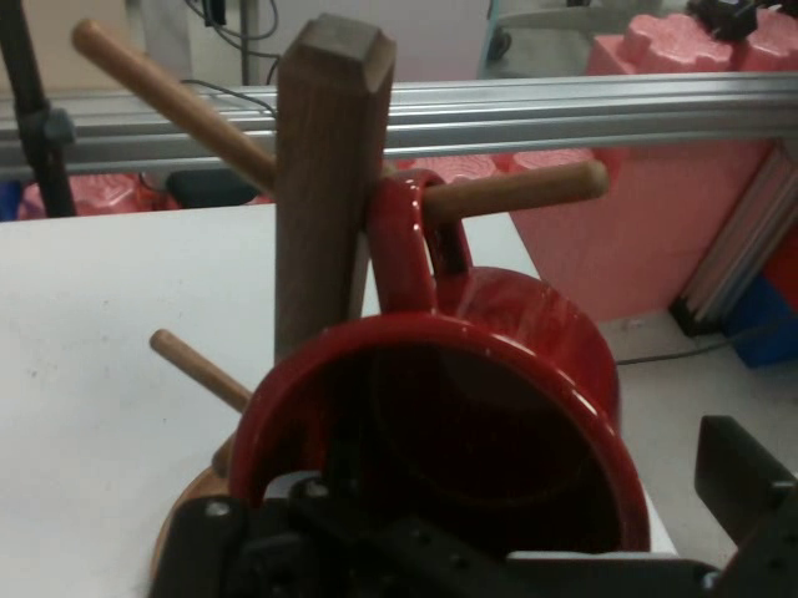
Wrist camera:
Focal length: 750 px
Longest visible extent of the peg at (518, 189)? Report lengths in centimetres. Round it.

Approximately 4 cm

